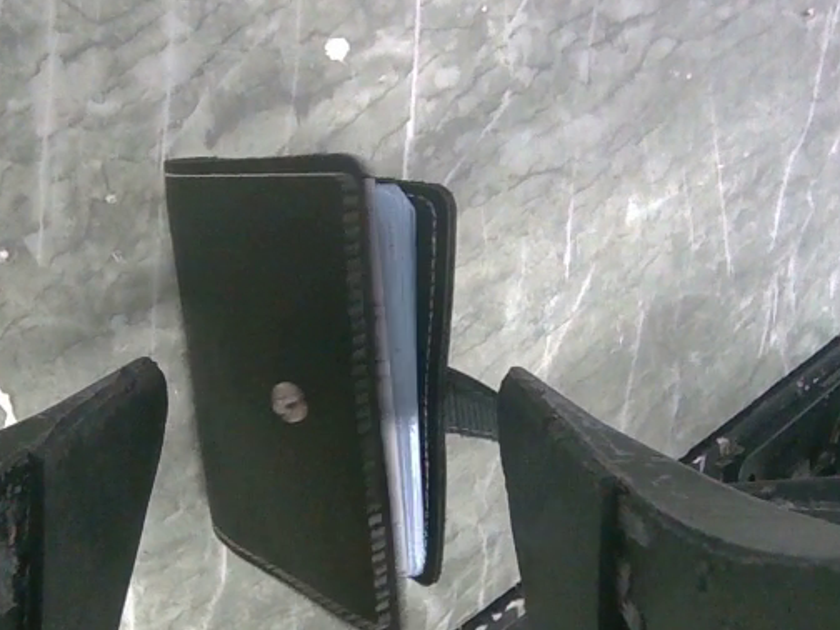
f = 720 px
gripper approach offset of the wallet: 0.7 in
lateral gap from the gripper to the wallet: 0.4 in left
